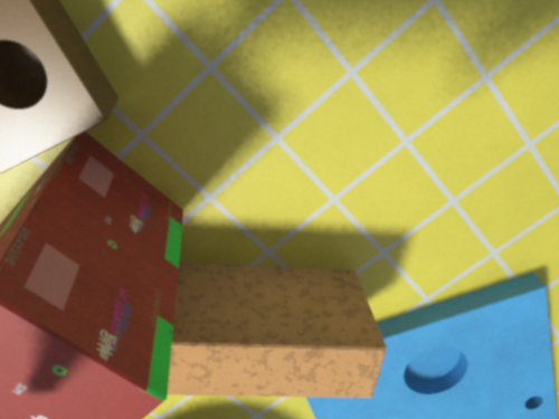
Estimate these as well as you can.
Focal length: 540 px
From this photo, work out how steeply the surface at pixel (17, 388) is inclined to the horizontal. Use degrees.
roughly 0°

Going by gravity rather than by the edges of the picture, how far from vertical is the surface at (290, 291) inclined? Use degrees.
roughly 0°

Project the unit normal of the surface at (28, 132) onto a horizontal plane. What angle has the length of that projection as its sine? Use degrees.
roughly 0°

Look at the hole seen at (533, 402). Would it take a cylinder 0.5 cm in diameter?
yes

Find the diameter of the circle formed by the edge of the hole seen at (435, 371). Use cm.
roughly 3.3 cm

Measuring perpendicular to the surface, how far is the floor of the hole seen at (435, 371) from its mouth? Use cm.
roughly 1.0 cm

